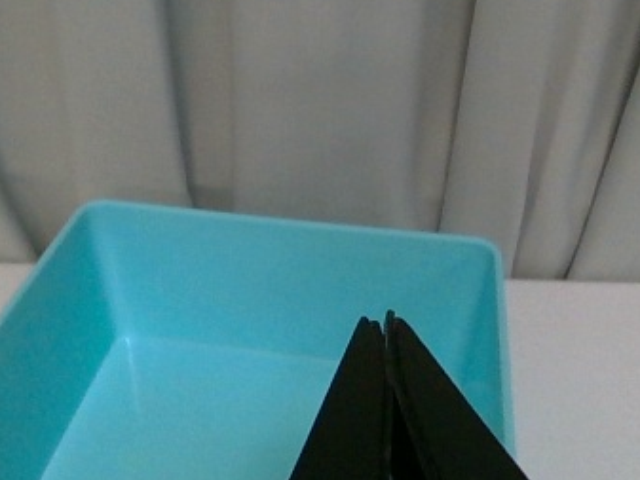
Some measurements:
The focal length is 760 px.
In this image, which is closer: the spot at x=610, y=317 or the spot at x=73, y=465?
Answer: spot at x=73, y=465
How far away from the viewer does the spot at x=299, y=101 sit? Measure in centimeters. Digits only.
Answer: 43.9
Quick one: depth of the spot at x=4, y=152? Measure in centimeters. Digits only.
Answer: 48.3
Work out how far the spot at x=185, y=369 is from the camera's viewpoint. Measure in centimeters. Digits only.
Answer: 46.7
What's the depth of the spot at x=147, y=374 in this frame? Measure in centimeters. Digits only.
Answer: 46.3
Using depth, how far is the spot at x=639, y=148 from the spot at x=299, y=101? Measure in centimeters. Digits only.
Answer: 20.7
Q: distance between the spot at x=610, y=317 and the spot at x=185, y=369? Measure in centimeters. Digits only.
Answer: 28.2
